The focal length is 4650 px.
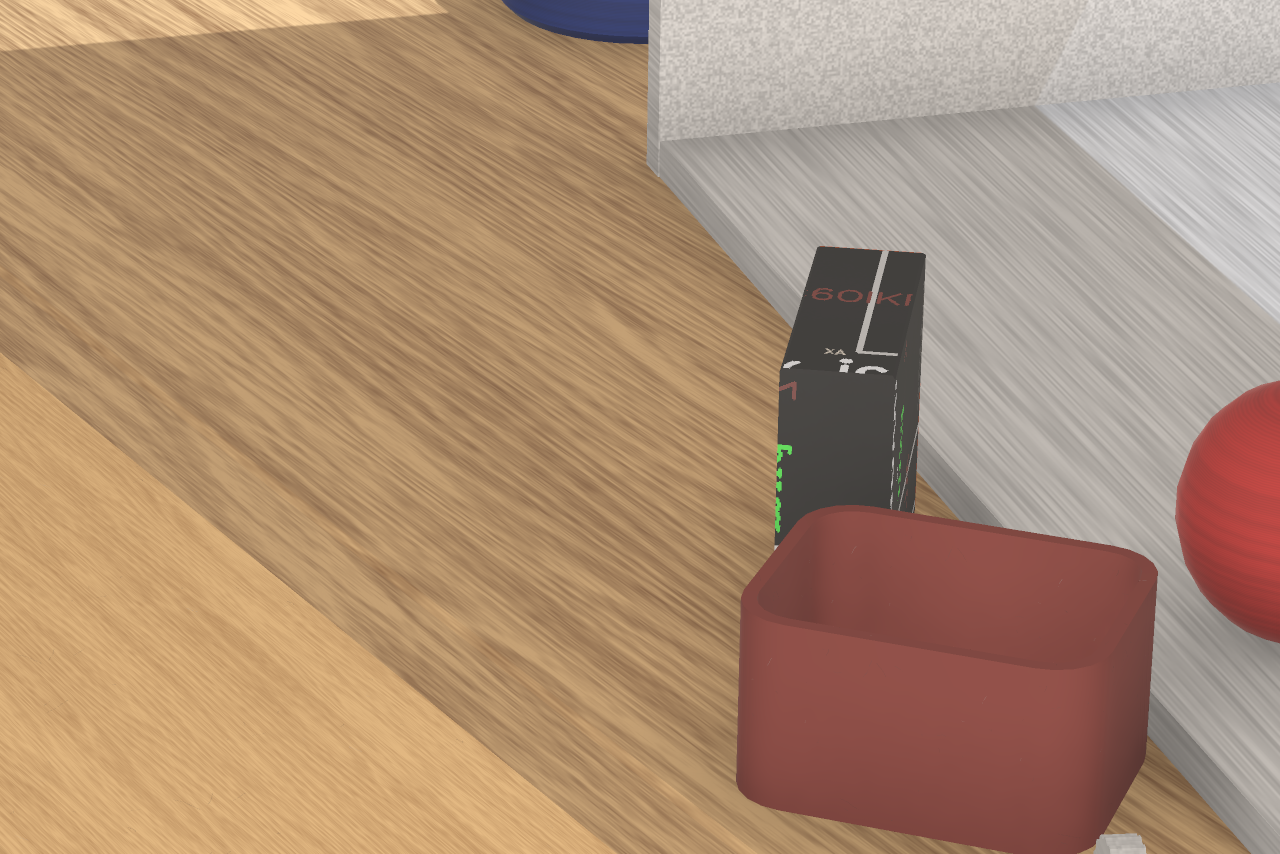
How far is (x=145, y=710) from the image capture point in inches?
125.72

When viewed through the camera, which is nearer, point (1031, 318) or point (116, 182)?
point (1031, 318)

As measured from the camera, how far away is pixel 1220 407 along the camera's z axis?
1299 millimetres

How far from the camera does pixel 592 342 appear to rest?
4.482 ft

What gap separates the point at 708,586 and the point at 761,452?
8.7 centimetres

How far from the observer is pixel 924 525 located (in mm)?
1140

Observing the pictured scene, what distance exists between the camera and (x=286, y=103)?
5.083 ft

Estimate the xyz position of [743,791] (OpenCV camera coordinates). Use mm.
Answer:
(25, 87, 1113)

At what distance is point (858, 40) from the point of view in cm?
149.4

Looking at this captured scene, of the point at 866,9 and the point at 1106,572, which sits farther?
the point at 866,9

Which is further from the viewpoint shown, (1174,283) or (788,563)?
(1174,283)

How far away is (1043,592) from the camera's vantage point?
1136 millimetres

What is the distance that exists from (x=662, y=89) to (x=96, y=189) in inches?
7.18

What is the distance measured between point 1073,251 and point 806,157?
0.361 feet

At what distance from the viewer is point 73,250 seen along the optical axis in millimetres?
1426

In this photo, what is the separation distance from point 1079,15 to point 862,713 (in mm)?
480

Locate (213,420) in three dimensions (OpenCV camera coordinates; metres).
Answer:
(-0.120, -0.002, 1.310)
